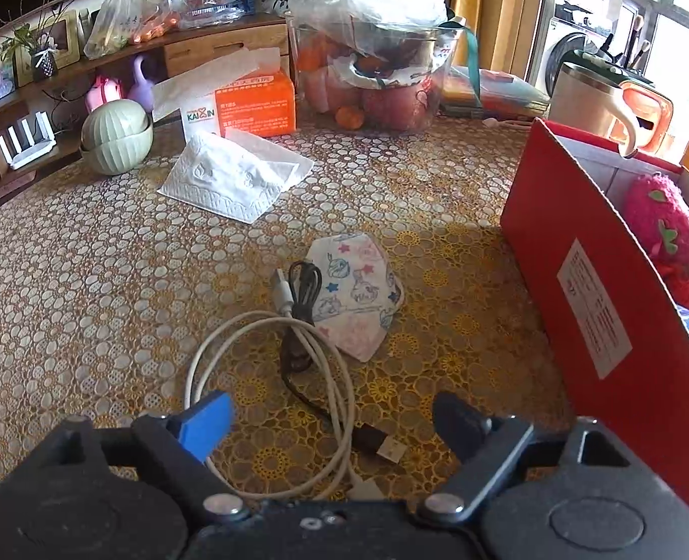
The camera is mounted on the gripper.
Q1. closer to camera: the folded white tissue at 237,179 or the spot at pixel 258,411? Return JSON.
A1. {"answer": "spot at pixel 258,411"}

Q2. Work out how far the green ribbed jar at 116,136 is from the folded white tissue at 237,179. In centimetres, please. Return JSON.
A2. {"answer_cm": 15.6}

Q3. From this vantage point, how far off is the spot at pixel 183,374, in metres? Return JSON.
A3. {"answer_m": 0.211}

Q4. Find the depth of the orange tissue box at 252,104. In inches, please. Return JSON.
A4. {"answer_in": 14.9}

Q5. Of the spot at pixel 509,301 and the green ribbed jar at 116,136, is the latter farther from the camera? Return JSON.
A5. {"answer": true}

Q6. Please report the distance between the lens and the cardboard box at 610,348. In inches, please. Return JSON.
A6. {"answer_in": 6.5}

